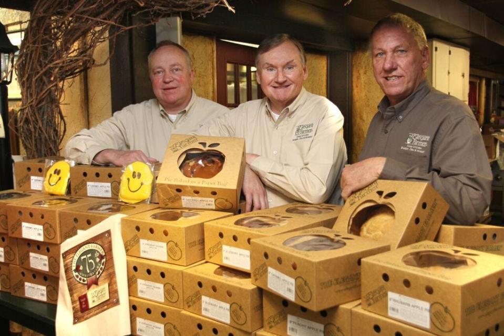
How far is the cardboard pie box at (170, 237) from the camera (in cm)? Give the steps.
Endpoints: (126, 253), (232, 214)
Real size ≈ 37.2 cm
Size in pixels = √((232 − 126)² + (253 − 214)²) = 113 px
Focal length ≈ 470 px
Distance from the camera = focal length × real size ÷ size in pixels = 470 × 37.2 ÷ 113 = 154.7 cm
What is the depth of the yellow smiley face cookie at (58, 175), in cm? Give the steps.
Endpoints: (60, 160), (60, 195)
Real size ≈ 16.3 cm
Size in pixels = 195 − 160 = 35 px
Distance from the camera = focal length × real size ÷ size in pixels = 470 × 16.3 ÷ 35 = 218.9 cm
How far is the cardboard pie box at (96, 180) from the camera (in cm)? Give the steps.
Endpoints: (70, 179), (120, 183)
Real size ≈ 22.3 cm
Size in pixels = √((120 − 70)² + (183 − 179)²) = 50 px
Distance from the camera = focal length × real size ÷ size in pixels = 470 × 22.3 ÷ 50 = 209.6 cm
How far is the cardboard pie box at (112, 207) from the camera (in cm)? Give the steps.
Endpoints: (71, 230), (156, 204)
Real size ≈ 34.1 cm
Size in pixels = √((156 − 71)² + (230 − 204)²) = 89 px
Distance from the camera = focal length × real size ÷ size in pixels = 470 × 34.1 ÷ 89 = 180.1 cm
